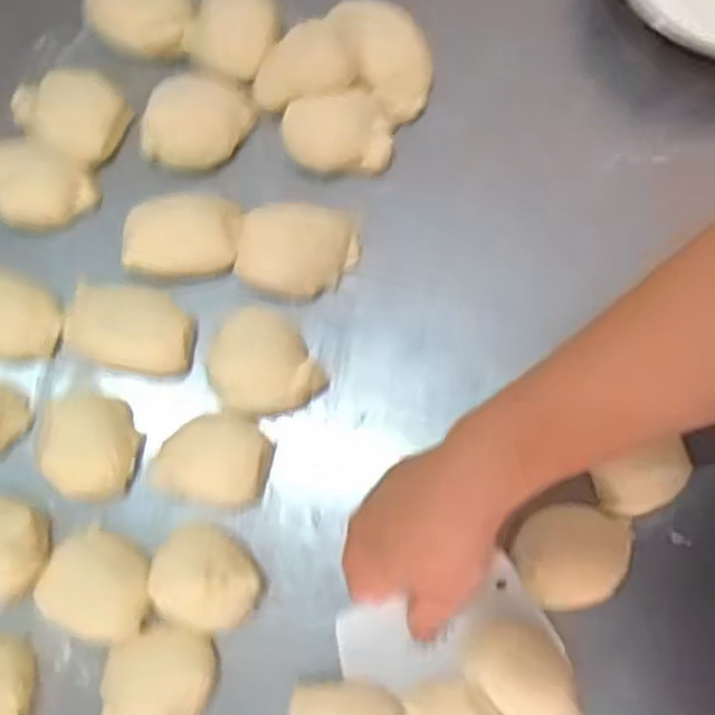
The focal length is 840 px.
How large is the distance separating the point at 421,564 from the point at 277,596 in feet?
0.429

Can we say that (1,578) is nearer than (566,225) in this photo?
Yes

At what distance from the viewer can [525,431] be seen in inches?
15.34

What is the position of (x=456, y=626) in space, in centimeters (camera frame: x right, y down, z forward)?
(5.7, 15.4, 47.8)

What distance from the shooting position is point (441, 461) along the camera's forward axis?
40.6 cm

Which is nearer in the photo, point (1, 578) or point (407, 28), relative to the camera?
point (1, 578)

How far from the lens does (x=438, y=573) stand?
421 mm

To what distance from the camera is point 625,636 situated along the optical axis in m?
0.533

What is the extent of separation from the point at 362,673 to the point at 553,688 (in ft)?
0.355

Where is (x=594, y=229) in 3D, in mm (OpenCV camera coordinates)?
(158, -85, 561)

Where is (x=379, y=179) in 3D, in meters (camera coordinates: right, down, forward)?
(0.015, -0.120, 0.566)

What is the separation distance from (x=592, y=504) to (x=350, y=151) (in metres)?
0.268

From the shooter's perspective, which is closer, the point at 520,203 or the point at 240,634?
the point at 240,634

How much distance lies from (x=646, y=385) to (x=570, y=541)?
139 mm

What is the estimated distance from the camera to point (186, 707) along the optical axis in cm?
46.9

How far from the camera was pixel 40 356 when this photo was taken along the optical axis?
536 millimetres

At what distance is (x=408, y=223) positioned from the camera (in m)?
0.570

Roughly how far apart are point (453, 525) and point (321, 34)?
319 millimetres

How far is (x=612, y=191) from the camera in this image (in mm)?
557

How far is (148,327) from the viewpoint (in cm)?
51.0
